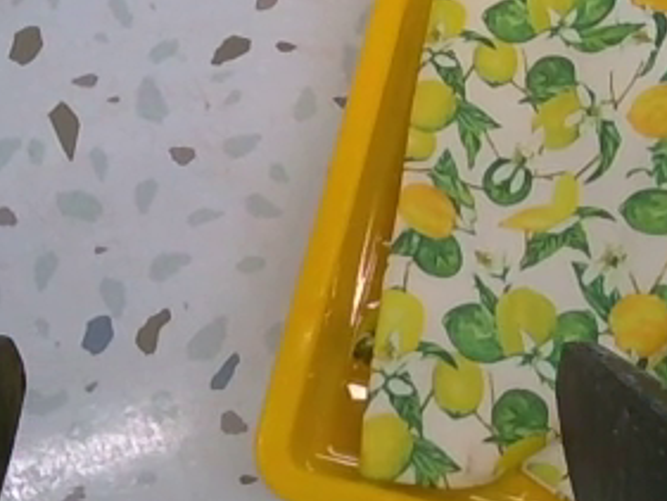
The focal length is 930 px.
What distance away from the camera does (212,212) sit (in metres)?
0.384

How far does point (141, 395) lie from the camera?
366mm

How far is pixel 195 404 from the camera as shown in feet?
1.197

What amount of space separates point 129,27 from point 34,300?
0.414 feet

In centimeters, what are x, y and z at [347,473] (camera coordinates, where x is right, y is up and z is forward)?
(0.5, -7.5, 31.7)

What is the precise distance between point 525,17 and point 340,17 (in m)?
0.082

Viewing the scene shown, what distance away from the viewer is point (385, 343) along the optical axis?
12.93 inches

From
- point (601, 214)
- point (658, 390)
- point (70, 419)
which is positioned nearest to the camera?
point (658, 390)

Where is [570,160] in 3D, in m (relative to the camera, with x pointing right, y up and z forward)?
(0.089, 0.034, 0.345)

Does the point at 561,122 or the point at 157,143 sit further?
the point at 157,143

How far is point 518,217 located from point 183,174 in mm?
140

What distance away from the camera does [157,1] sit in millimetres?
408

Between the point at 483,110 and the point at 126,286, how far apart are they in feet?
0.522

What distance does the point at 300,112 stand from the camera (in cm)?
39.3

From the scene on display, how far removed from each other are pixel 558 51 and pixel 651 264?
94 millimetres

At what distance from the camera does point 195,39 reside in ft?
1.323

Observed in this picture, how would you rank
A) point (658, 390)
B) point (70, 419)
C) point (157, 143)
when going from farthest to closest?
1. point (157, 143)
2. point (70, 419)
3. point (658, 390)

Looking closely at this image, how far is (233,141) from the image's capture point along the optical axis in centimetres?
39.1

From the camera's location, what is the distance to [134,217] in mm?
384

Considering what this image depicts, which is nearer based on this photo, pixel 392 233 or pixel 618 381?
pixel 618 381

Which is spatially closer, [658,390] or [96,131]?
[658,390]

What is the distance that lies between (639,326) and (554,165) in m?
0.068

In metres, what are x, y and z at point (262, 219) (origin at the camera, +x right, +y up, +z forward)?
(-0.029, 0.013, 0.382)
